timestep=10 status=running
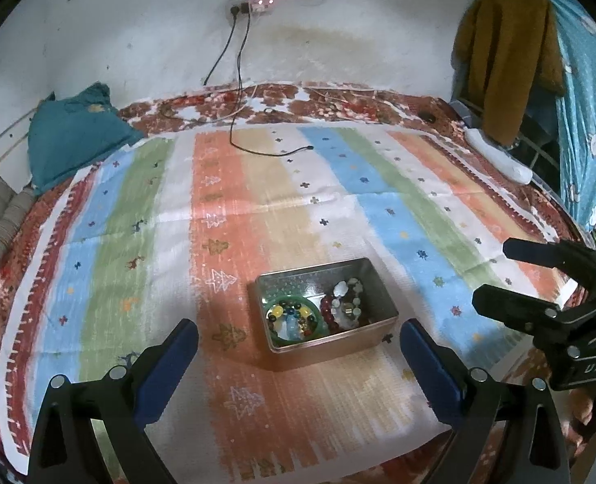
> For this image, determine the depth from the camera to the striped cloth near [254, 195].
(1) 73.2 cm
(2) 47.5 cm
(2) 47.5 cm
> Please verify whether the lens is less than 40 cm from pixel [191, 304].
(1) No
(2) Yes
(2) Yes
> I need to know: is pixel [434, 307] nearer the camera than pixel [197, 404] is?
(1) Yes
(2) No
(2) No
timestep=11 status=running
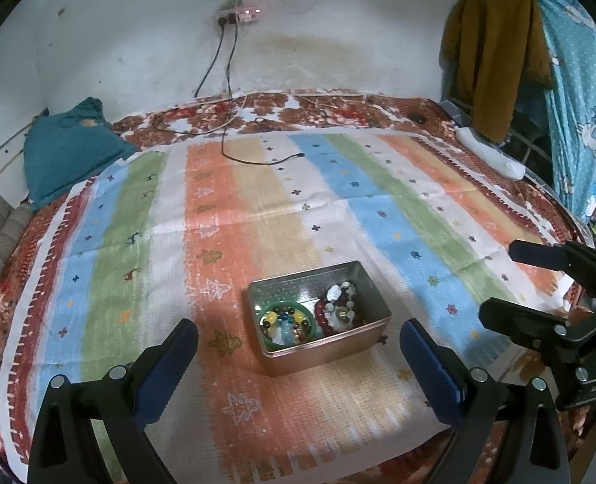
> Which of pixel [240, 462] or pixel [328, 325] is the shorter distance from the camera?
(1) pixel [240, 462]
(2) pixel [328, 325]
(1) pixel [240, 462]
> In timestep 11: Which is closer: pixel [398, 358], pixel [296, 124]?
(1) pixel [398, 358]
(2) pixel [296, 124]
(1) pixel [398, 358]
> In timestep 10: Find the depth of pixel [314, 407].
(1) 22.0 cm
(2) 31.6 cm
(1) 22.0 cm
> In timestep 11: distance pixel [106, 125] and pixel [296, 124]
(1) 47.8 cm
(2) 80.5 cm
(2) 80.5 cm
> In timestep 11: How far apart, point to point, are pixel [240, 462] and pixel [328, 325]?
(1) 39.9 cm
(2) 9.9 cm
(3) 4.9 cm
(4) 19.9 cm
(4) 19.9 cm
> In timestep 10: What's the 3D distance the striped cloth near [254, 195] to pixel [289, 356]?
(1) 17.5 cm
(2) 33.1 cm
(2) 33.1 cm
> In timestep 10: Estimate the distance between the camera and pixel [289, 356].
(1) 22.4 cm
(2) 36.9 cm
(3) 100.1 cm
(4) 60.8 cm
(1) 22.4 cm
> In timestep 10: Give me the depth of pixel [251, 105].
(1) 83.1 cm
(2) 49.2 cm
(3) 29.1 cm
(1) 83.1 cm
